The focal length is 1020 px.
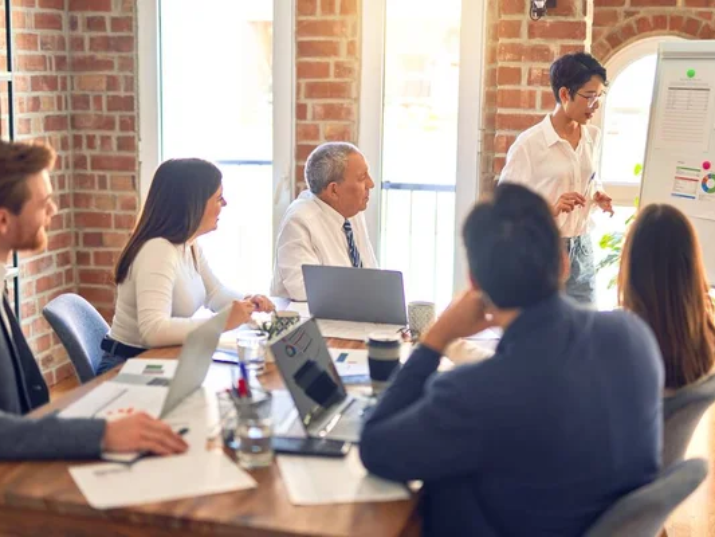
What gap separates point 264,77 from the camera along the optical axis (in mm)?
4321

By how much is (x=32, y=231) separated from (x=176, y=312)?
0.79 meters

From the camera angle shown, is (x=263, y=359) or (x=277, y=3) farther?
(x=277, y=3)

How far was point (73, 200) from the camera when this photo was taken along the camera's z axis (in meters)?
4.49

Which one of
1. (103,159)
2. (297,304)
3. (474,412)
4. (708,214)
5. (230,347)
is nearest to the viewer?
(474,412)

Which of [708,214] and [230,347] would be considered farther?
[708,214]

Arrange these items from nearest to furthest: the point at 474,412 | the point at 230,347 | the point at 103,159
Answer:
the point at 474,412 → the point at 230,347 → the point at 103,159

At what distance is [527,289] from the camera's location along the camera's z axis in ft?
5.25

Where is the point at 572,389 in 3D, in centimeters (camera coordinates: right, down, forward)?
(33, 19, 157)

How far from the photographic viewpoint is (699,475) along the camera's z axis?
1.72m

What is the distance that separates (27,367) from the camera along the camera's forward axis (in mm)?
2254

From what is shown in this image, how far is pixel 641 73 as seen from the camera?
4.79 m

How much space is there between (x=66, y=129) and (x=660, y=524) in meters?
3.32

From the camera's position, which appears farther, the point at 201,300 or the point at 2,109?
the point at 2,109

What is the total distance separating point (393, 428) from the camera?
1.66 meters

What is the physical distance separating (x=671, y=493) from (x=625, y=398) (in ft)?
0.58

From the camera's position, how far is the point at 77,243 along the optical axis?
452cm

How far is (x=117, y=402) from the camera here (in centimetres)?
216

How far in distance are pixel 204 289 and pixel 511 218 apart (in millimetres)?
1599

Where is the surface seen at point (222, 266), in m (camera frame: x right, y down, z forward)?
(-0.61, -0.01, 4.60)

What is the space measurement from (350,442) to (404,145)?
244 cm

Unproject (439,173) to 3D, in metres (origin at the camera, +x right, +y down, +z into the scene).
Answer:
(0.34, -0.39, 4.24)

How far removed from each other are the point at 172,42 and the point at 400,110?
1035 mm
